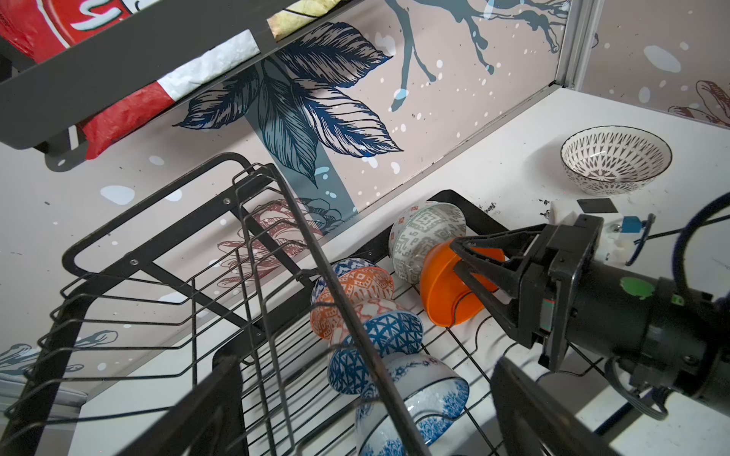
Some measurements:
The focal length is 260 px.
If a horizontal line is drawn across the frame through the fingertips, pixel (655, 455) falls below it.
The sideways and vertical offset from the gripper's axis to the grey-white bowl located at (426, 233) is 8.6 cm right and 7.5 cm down.
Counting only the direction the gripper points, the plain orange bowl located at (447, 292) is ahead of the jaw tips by 17.2 cm.
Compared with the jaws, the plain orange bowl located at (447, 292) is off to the right.
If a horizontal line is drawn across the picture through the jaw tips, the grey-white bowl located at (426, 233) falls above it.
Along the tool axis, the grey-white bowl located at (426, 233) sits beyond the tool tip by 23.2 cm.
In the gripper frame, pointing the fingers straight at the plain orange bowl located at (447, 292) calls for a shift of 10.1 cm right and 11.6 cm down.
